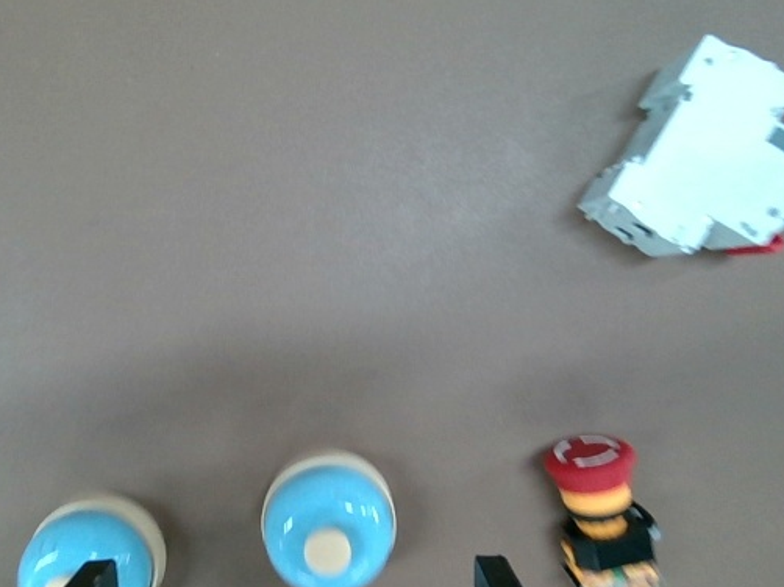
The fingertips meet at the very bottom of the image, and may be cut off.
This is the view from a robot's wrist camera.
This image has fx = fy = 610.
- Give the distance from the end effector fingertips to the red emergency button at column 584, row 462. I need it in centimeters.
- 15.3 cm.
